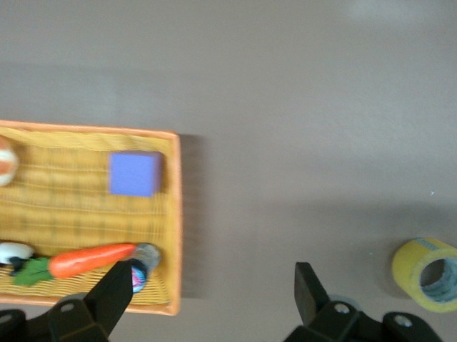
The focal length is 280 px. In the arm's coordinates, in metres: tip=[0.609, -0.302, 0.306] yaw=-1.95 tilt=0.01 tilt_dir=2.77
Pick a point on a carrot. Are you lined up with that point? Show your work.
Carrot: pixel (73, 263)
Spot straight below the gripper: (224, 193)
Error right in the picture ≈ -0.249 m
Error up in the picture ≈ -0.107 m
Picture right, in the arm's axes = (cos(yaw), sin(yaw)) = (cos(-1.95), sin(-1.95)) = (-0.370, -0.929)
Picture up, in the arm's axes = (-sin(yaw), cos(yaw)) = (0.929, -0.370)
Move = error right × picture right + error up × picture up = -0.249 × (-0.370, -0.929) + (-0.107) × (0.929, -0.370) = (-0.007, 0.271) m
Target = tip + move = (0.609, -0.302) + (-0.007, 0.271) = (0.602, -0.031) m
Distance to move = √((-0.007)² + 0.271²) = 0.271 m
Lined up (within 0.02 m)? 0.271 ≥ 0.02, so no
